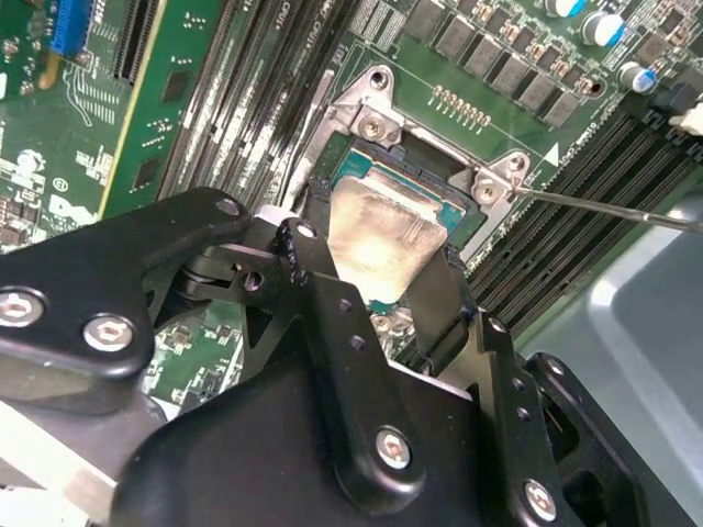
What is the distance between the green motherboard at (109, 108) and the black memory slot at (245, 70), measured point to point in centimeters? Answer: 4.8
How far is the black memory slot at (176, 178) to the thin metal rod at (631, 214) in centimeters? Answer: 13.9
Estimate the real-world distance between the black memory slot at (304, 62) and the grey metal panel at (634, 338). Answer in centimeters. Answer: 15.0
